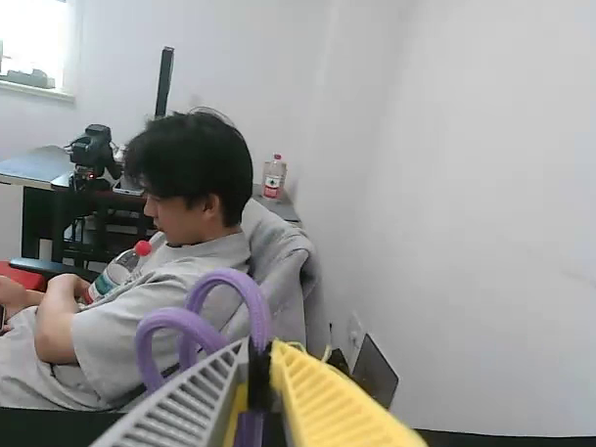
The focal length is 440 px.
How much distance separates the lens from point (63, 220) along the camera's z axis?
1295 millimetres

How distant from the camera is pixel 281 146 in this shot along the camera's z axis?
226.7 centimetres

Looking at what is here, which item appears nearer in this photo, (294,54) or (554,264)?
(554,264)

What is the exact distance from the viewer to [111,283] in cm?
93.6

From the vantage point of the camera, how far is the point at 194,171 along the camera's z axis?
2.546 feet

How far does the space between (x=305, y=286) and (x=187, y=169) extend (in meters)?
0.302

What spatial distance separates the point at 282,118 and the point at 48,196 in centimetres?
111.9

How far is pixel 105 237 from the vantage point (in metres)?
1.370

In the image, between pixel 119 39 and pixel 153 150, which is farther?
pixel 119 39

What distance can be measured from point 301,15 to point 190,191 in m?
1.627

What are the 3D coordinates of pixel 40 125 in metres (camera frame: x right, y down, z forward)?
(-1.262, -0.480, 2.145)

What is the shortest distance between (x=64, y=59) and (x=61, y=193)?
3.670 ft

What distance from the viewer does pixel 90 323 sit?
2.426 feet

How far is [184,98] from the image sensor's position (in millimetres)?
2143

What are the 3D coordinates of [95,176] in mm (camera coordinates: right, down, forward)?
(-595, -138, 1288)

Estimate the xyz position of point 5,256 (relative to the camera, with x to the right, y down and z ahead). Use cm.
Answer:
(-147.3, 16.7, 219.6)

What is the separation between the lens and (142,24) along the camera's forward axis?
2.039m

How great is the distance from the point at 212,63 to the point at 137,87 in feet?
1.266

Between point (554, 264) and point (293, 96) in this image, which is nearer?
point (554, 264)

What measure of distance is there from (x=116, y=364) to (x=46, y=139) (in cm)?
186.7

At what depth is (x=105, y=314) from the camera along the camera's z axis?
0.746 meters
